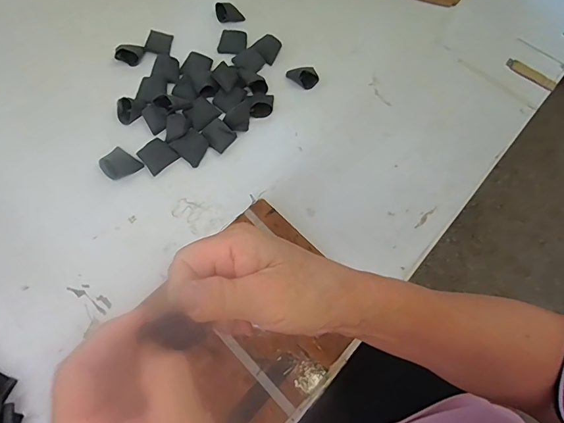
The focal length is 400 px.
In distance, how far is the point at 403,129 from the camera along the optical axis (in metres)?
0.553

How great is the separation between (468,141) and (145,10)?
1.716 feet

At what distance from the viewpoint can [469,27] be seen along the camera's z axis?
0.639 meters

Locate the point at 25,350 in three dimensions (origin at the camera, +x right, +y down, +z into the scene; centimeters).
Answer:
(-25.3, 13.5, 39.5)

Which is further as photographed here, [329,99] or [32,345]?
[329,99]

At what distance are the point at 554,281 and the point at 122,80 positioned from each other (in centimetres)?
132.1

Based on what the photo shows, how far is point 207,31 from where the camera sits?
583mm

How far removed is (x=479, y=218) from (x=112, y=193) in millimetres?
1253

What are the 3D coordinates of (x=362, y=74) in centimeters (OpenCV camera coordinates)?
(12.0, -20.5, 58.2)

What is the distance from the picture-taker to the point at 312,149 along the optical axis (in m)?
0.526

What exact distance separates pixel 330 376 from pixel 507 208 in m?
1.211

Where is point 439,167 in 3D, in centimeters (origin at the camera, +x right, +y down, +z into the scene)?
(20.6, -6.0, 53.2)

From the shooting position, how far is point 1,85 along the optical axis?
54.3 cm

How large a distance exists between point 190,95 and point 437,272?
3.375ft

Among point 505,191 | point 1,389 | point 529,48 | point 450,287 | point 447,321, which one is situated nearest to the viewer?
point 447,321

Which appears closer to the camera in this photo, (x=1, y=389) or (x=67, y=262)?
(x=1, y=389)

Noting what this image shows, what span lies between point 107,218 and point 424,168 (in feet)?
1.320

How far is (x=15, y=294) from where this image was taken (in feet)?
1.362

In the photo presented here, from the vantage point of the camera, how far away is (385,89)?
57.7cm

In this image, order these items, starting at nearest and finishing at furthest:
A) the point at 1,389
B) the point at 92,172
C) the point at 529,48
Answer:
the point at 1,389 < the point at 92,172 < the point at 529,48

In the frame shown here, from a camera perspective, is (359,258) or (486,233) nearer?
(359,258)

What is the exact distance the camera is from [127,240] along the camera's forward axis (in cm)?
44.8

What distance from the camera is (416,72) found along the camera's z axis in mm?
598
